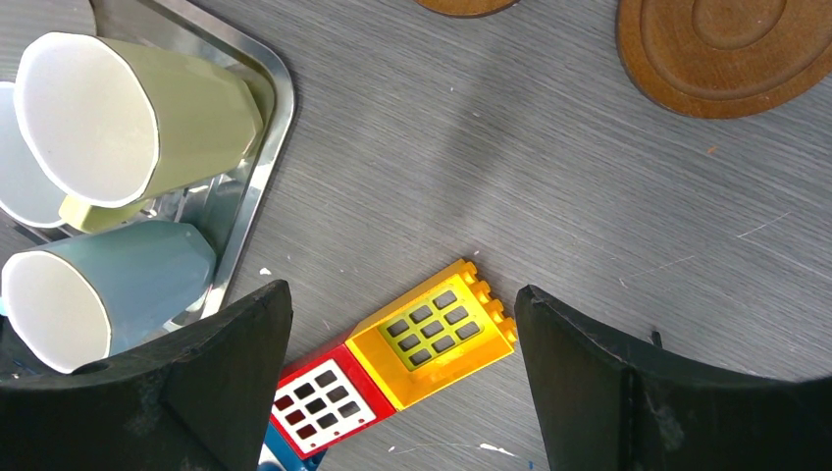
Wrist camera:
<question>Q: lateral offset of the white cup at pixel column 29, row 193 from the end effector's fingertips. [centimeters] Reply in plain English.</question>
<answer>Taken left-right from the claw, the white cup at pixel column 29, row 193 is located 25.2 centimeters left.</answer>
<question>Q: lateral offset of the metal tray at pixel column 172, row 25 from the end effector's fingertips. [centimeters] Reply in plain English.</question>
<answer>Taken left-right from the claw, the metal tray at pixel column 172, row 25 is located 16.6 centimeters left.</answer>
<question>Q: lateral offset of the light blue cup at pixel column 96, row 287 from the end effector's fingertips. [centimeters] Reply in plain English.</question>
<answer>Taken left-right from the claw, the light blue cup at pixel column 96, row 287 is located 17.8 centimeters left.</answer>
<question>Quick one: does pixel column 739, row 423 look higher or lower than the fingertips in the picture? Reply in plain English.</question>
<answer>In the picture, pixel column 739, row 423 appears lower than the fingertips.</answer>
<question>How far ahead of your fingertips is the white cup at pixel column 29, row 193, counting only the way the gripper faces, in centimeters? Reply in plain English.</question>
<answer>The axial distance from the jaws to the white cup at pixel column 29, row 193 is 12.3 centimeters.</answer>
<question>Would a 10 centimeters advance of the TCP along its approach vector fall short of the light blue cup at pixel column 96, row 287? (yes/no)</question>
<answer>no</answer>
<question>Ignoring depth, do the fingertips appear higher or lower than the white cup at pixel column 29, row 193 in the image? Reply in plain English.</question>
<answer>The fingertips are lower in the image.</answer>
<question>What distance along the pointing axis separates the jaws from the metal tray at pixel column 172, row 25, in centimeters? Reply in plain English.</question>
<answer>In the pointing direction, the distance still to close between the jaws and the metal tray at pixel column 172, row 25 is 22.8 centimeters.</answer>
